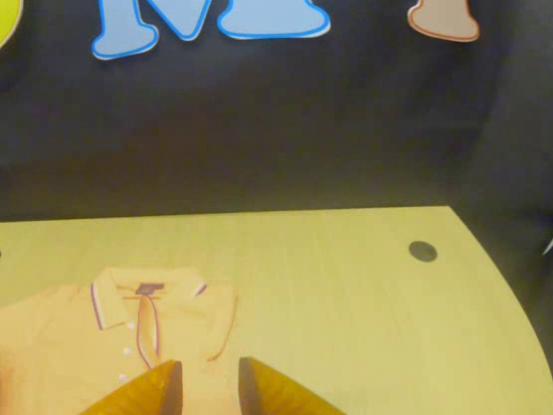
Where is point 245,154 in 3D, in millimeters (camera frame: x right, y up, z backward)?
(-51, 102, -534)

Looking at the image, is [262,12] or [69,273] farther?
[69,273]

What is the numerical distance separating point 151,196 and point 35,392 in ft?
1.45

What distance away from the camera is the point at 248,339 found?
36.7 cm

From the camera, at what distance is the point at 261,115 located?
484mm

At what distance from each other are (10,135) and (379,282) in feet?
2.34

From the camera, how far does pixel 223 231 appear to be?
1.891 ft

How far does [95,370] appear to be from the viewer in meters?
0.29

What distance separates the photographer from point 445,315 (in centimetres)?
39.6

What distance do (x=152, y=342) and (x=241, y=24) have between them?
0.50m

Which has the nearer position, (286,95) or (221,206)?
(286,95)

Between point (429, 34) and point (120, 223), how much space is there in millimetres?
704

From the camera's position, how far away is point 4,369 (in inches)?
10.07

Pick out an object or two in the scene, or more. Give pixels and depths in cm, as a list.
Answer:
- wooden counter [365,333]: 37.7 cm
- orange polo shirt [89,344]: 32.5 cm

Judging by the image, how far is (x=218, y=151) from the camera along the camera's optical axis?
0.52 metres

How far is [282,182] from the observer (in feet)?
1.92

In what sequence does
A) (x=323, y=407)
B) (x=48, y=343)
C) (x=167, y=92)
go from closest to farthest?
(x=323, y=407) → (x=48, y=343) → (x=167, y=92)

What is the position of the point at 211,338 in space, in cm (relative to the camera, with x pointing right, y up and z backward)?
(-7.5, -18.3, -35.5)
